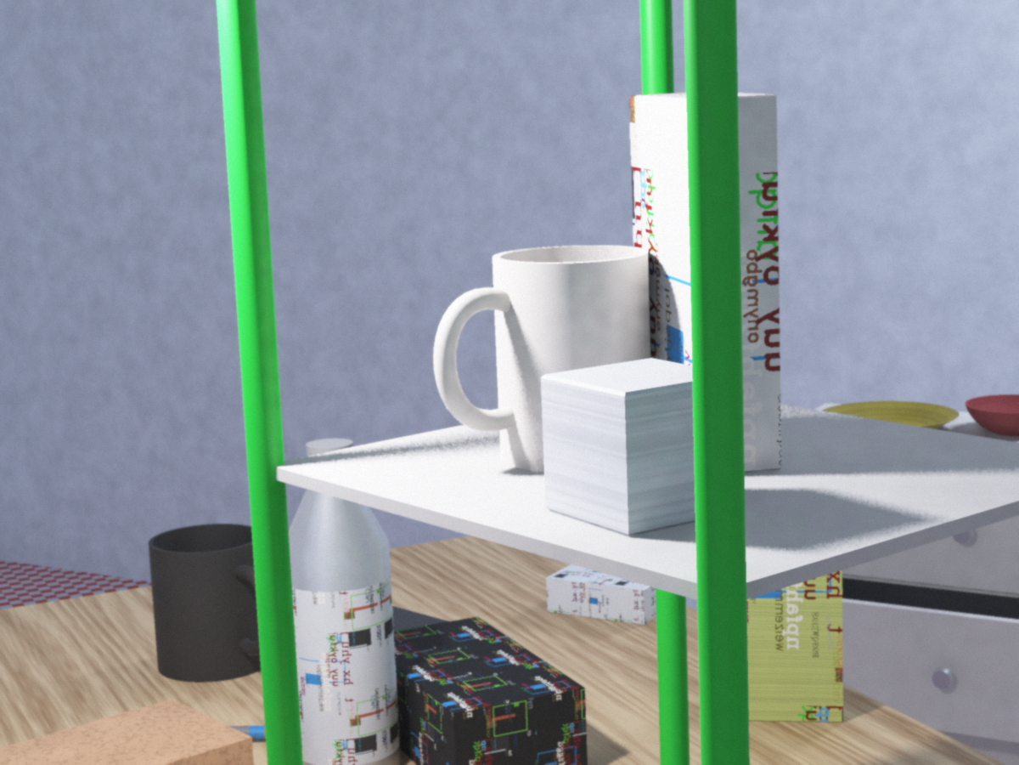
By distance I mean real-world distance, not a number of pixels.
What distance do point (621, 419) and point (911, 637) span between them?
1775mm

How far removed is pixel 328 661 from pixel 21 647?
0.44 metres

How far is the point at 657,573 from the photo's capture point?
2.224 ft

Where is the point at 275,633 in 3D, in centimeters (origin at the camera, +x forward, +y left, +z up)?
(89.0, 11.2, -12.1)

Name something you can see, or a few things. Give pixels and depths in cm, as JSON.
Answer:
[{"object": "mug", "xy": [547, 333], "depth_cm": 83.2}]

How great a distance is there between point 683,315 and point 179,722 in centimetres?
50.9

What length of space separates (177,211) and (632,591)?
3.54m

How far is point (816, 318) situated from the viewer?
4.00m

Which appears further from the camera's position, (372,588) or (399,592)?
(399,592)

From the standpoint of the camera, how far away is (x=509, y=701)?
1.17 meters

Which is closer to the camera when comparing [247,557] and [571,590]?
[247,557]

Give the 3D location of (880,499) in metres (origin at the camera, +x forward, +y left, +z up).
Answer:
(0.771, -0.154, -0.049)

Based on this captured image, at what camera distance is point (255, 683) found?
4.581 ft

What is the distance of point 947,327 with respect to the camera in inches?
151.80

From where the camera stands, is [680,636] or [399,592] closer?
[680,636]

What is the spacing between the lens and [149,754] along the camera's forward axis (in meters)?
1.12

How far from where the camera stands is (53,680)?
1423 millimetres

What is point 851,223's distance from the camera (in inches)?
154.41
